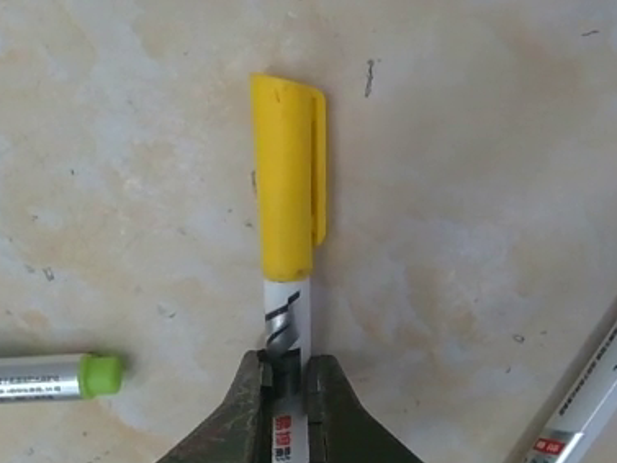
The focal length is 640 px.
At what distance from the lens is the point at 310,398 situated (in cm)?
10.9

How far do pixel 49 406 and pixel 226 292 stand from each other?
5.7 centimetres

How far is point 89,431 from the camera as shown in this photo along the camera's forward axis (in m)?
0.16

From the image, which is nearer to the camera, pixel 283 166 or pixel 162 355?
pixel 283 166

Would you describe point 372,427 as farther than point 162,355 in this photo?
No

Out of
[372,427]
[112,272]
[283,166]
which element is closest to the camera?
[372,427]

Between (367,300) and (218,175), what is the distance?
43 millimetres

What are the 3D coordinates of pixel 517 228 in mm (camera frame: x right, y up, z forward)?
(45, 1, 138)

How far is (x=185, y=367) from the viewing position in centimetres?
15.3

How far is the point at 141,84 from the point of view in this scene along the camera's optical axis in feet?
0.45

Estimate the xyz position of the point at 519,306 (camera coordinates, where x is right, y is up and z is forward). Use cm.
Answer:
(4.7, -1.7, 14.3)

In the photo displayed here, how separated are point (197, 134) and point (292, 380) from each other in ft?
0.18

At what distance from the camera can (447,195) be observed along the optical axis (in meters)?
0.14

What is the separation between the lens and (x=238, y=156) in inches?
5.44

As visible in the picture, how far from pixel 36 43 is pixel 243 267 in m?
0.06

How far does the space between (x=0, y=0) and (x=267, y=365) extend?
92 mm

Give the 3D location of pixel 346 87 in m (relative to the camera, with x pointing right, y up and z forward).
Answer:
(0.008, 0.029, 0.133)

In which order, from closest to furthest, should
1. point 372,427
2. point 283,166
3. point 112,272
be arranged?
point 372,427 < point 283,166 < point 112,272

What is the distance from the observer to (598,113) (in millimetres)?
130

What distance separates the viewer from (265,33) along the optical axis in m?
0.13

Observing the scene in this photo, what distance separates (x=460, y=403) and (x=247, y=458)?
0.08m

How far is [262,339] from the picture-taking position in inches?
5.88

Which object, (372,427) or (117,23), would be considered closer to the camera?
(372,427)
